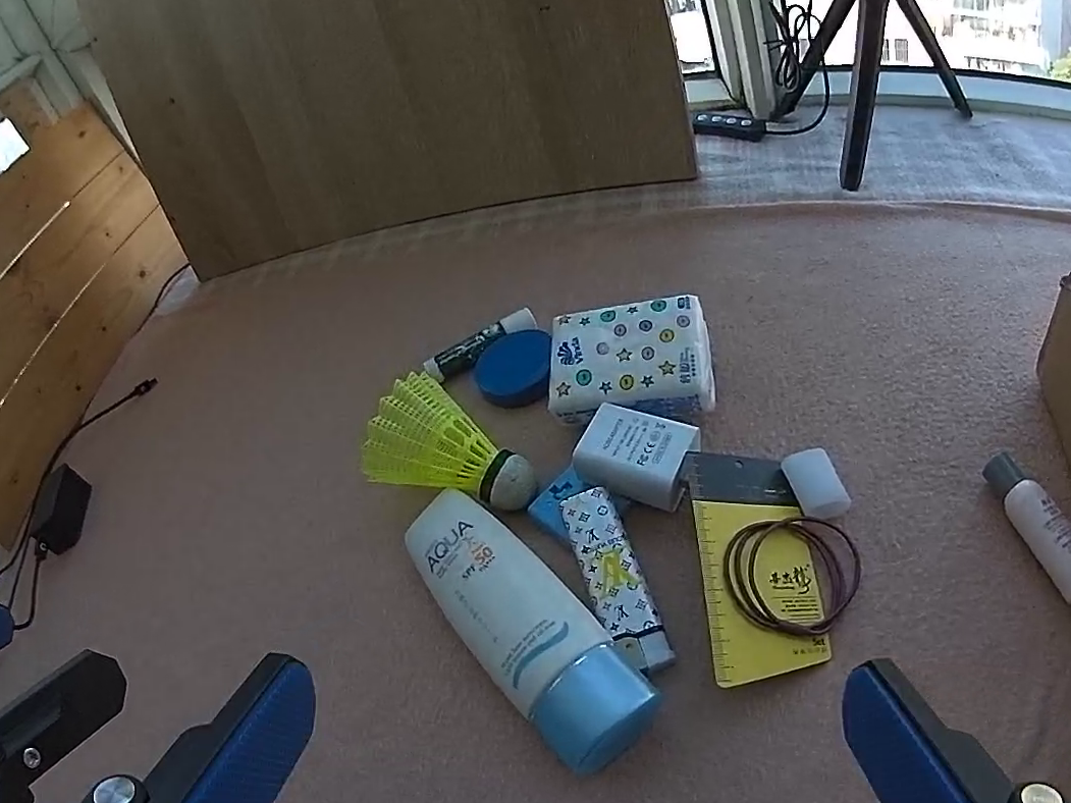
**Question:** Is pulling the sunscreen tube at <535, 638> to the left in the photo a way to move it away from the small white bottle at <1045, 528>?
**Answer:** Yes.

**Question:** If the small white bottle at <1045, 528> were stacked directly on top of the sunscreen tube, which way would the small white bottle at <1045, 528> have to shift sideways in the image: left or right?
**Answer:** Left.

